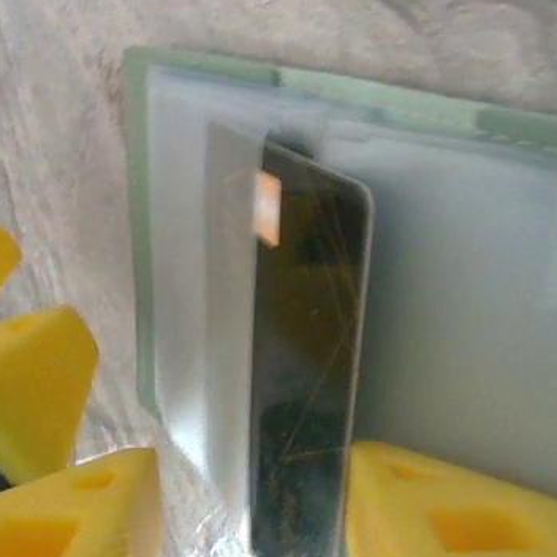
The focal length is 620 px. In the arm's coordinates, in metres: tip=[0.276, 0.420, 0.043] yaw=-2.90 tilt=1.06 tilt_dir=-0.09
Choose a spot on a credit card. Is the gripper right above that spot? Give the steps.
Credit card: pixel (310, 318)
Where the gripper would land: (338, 445)
Offset right in the picture ≈ -0.008 m
Offset up in the picture ≈ 0.019 m
Picture right, in the arm's axes = (cos(yaw), sin(yaw)) = (cos(-2.90), sin(-2.90)) = (-0.971, -0.239)
Picture up, in the arm's axes = (-sin(yaw), cos(yaw)) = (0.239, -0.971)
Move = offset right × picture right + offset up × picture up = -0.008 × (-0.971, -0.239) + 0.019 × (0.239, -0.971) = (0.012, -0.017) m
New position = tip + move = (0.276, 0.420) + (0.012, -0.017) = (0.288, 0.403) m
Distance to move = √(0.012² + (-0.017)²) = 0.021 m
Lined up (within 0.02 m)? 0.021 ≥ 0.02, so no
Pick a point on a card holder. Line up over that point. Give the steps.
Card holder: pixel (197, 73)
Where the gripper would land: (338, 445)
Offset right in the picture ≈ -0.056 m
Offset up in the picture ≈ 0.065 m
Picture right, in the arm's axes = (cos(yaw), sin(yaw)) = (cos(-2.90), sin(-2.90)) = (-0.971, -0.239)
Picture up, in the arm's axes = (-sin(yaw), cos(yaw)) = (0.239, -0.971)
Move = offset right × picture right + offset up × picture up = -0.056 × (-0.971, -0.239) + 0.065 × (0.239, -0.971) = (0.070, -0.050) m
New position = tip + move = (0.276, 0.420) + (0.070, -0.050) = (0.346, 0.370) m
Distance to move = √(0.070² + (-0.050)²) = 0.086 m
Lined up already (within 0.02 m)? 0.086 ≥ 0.02, so no
